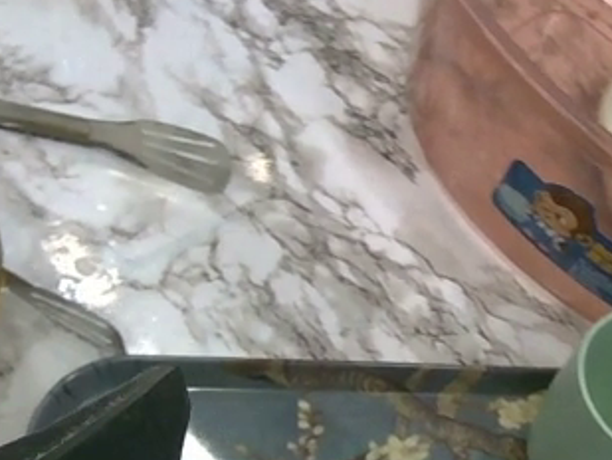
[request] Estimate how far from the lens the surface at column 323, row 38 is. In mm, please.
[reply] 565
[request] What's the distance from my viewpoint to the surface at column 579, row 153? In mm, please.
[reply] 359
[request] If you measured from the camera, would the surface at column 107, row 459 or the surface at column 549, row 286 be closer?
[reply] surface at column 107, row 459
